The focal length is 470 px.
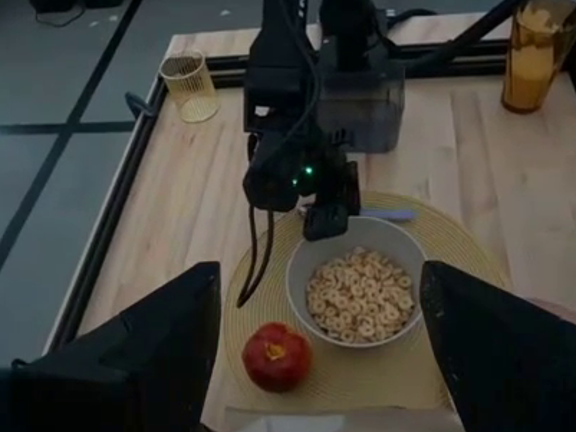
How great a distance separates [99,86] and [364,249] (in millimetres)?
2277

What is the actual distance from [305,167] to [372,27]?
323 mm

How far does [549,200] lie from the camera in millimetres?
646

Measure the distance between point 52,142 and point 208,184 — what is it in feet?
6.013

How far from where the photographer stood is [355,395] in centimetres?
53.5

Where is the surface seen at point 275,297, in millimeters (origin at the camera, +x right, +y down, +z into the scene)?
(-17, 108, 618)

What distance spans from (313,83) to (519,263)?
354mm

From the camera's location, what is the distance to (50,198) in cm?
202.1

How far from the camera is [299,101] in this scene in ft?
1.649

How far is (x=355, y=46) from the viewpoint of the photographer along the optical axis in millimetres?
733

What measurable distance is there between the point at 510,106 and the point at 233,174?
1.518 feet

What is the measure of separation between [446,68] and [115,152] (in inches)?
66.90

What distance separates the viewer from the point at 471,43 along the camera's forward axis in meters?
0.765

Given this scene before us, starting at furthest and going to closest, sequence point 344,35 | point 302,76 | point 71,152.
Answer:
point 71,152, point 344,35, point 302,76

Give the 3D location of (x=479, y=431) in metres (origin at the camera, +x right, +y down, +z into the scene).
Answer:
(0.035, 0.039, 0.085)

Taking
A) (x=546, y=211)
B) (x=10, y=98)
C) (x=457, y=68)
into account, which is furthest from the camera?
(x=10, y=98)

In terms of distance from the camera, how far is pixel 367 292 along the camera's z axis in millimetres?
562

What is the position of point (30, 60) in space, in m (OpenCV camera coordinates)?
(-1.529, -0.923, 2.720)

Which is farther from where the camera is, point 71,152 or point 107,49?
point 107,49

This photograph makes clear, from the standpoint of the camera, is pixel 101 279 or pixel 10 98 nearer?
pixel 101 279

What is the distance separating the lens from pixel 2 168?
219.8 centimetres

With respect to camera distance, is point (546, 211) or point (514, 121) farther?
point (514, 121)

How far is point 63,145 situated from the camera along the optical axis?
2217 mm
